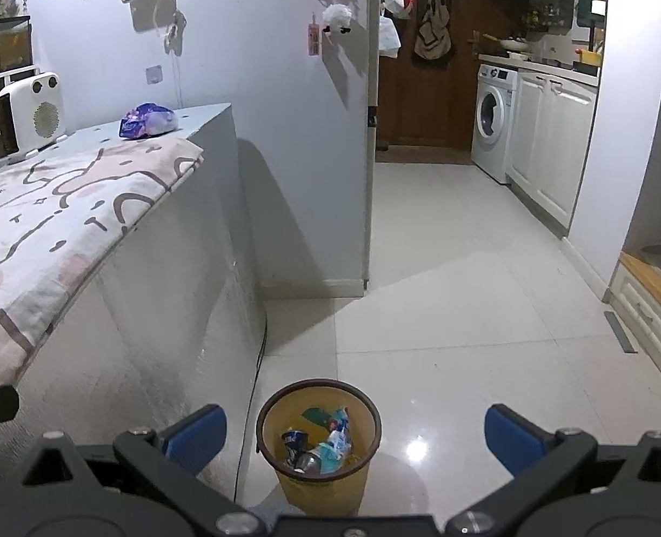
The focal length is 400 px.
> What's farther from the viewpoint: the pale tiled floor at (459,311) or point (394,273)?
point (394,273)
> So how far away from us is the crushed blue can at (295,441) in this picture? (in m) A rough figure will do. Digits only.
0.8
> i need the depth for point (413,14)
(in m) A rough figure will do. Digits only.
2.7
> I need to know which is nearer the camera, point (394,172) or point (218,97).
point (218,97)
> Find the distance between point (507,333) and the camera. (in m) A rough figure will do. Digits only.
1.3
